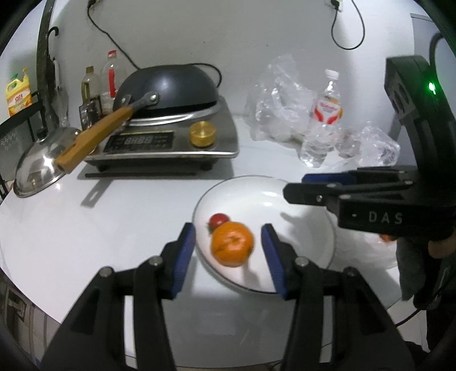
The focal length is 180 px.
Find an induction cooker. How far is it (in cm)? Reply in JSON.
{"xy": [222, 142], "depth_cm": 26.8}
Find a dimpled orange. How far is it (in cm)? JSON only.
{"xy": [232, 244], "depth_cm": 15.6}
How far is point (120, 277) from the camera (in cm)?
6.5
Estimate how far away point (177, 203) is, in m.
0.253
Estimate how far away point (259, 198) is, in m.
0.258
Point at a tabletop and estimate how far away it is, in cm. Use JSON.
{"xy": [100, 217], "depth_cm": 21.3}
